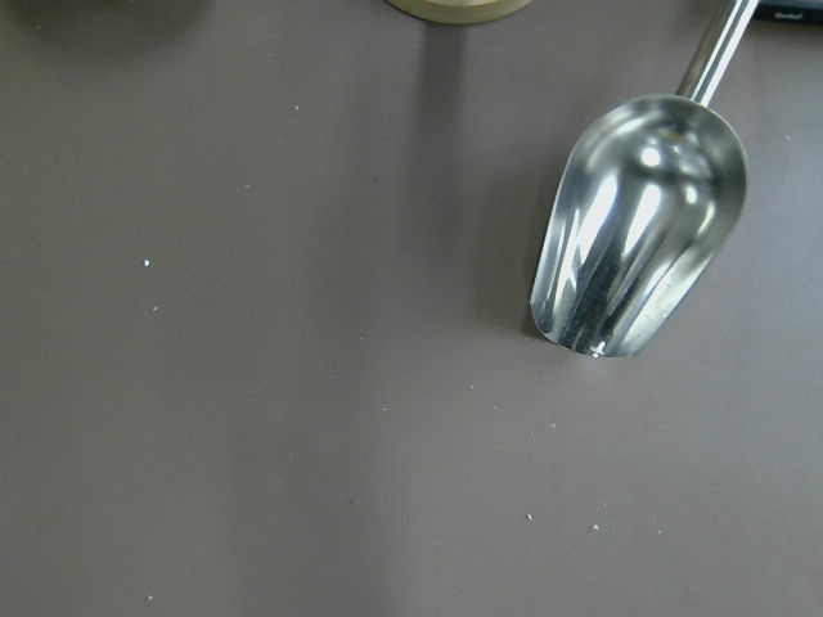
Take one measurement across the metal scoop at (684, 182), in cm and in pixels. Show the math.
Physical size ~ 9.8 cm
Opposite edges: (576, 141), (744, 206)
Apparent size = sqrt((744 - 576)**2 + (206 - 141)**2) = 180 px
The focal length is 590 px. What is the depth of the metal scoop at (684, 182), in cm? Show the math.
Depth = focal length * physical size / apparent size = 590 * 9.8 / 180 = 32.1 cm
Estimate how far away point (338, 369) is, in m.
0.356
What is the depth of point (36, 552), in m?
0.351
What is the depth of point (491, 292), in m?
0.359
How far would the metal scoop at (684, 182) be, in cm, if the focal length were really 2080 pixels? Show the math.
Depth = focal length * physical size / apparent size = 2080 * 9.8 / 180 = 113.2 cm
